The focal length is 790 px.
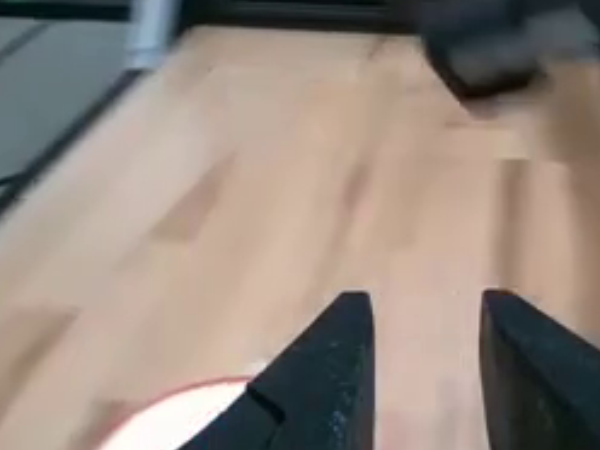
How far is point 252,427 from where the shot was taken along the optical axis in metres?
0.069

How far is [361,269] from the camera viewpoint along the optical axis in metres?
0.455

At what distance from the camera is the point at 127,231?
1.655ft

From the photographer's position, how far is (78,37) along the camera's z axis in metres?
0.805

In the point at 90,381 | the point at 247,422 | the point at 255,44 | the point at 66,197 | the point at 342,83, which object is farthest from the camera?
the point at 255,44

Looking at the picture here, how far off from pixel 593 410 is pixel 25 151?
571mm

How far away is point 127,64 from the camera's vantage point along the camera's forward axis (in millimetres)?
721

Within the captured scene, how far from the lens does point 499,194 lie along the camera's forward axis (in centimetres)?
51.0

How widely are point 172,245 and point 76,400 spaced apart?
4.99 inches

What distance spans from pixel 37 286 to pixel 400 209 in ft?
0.734

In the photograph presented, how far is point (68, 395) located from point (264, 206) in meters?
0.181

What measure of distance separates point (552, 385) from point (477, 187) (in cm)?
45.6

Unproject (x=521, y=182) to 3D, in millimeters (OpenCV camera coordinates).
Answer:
(150, -29, 519)

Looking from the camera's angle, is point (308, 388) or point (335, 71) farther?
point (335, 71)

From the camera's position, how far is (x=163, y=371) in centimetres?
40.1

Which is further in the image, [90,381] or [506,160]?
[506,160]

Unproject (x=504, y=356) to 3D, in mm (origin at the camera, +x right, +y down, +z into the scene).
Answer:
(23, 15, 89)

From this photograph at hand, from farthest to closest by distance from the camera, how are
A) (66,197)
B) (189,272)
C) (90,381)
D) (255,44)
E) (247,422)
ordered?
(255,44) → (66,197) → (189,272) → (90,381) → (247,422)

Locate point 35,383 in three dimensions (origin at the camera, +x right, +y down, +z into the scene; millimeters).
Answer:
(-130, 78, 400)

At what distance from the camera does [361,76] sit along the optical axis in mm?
673

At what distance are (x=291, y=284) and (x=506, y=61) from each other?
0.760 ft

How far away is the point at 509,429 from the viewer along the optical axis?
89 millimetres

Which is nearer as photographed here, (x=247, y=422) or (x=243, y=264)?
(x=247, y=422)
